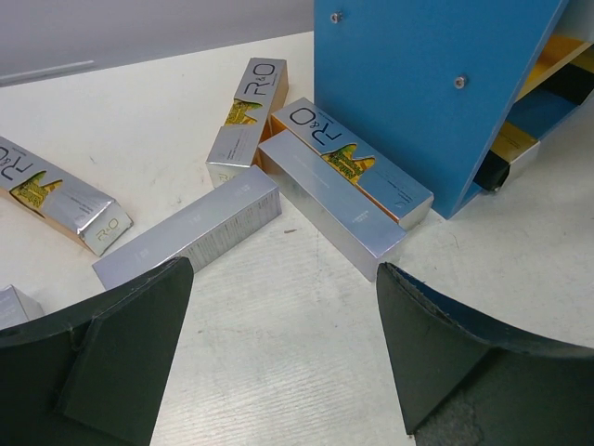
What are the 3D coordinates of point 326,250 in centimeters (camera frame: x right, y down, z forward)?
(2.9, 2.2, 34.3)

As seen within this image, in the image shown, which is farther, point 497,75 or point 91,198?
point 91,198

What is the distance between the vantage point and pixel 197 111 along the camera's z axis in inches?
18.31

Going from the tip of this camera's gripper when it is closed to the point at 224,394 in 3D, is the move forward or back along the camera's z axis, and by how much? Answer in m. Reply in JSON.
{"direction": "forward", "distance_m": 0.127}

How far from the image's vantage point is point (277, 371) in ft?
0.93

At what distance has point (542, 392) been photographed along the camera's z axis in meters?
0.05

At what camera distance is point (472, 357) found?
2.75 inches

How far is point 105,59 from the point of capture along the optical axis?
22.36 inches

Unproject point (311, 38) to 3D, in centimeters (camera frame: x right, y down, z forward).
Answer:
(2.5, -28.6, 55.1)

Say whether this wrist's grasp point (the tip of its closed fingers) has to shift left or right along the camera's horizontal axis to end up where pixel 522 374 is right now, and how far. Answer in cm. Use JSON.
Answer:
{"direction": "right", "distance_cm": 4.0}

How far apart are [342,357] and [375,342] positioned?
0.03 m

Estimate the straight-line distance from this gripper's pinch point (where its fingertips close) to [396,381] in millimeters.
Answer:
59

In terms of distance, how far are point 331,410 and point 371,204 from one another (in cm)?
16.7

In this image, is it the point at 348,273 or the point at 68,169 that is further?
the point at 68,169

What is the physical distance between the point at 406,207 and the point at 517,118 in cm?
21.7

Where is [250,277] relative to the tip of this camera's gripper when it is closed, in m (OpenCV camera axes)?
(-0.036, 0.028, 0.181)

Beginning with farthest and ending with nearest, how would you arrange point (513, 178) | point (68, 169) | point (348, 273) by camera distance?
point (68, 169) > point (513, 178) > point (348, 273)

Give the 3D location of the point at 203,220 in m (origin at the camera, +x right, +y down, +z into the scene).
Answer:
(-0.079, -0.006, 0.316)

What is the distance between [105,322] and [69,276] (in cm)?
30.6

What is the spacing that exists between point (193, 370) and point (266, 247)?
12.4 cm

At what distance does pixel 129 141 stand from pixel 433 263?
14.59 inches

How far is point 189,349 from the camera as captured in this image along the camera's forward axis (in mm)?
296

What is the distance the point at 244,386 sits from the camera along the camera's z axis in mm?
279

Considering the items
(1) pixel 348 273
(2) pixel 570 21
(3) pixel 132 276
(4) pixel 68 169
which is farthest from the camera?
(4) pixel 68 169

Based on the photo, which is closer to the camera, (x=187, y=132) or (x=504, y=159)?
(x=504, y=159)

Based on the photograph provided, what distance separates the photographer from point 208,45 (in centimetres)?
59.4

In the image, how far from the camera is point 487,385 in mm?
65
